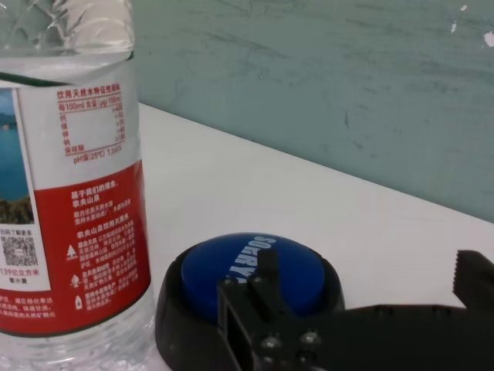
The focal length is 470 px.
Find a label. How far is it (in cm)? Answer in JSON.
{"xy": [74, 260], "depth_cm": 15.2}
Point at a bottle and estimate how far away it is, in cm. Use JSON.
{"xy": [78, 303], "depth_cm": 15.8}
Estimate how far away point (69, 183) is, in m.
0.14
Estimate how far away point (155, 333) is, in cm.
20.1
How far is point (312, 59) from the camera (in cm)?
42.1
